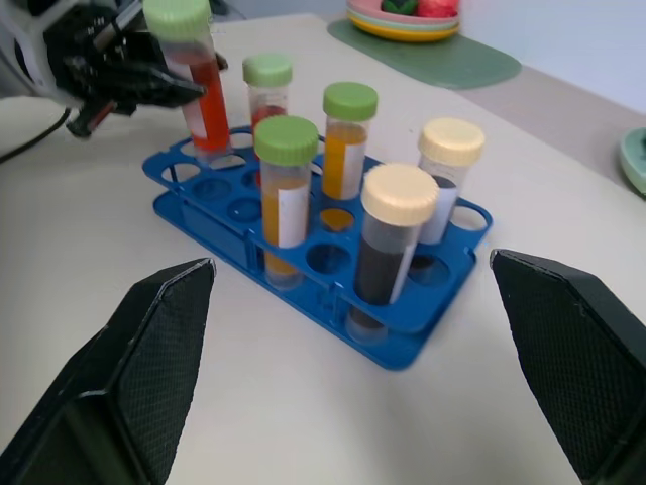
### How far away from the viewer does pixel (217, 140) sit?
Around 28.2 cm.

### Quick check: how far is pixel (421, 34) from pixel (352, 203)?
Around 49.2 cm.

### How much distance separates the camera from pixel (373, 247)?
Around 19.8 cm.

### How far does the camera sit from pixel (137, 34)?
Around 26.0 cm.

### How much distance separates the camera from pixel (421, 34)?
Around 63.9 cm.

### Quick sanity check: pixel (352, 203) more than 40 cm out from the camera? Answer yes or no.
No.

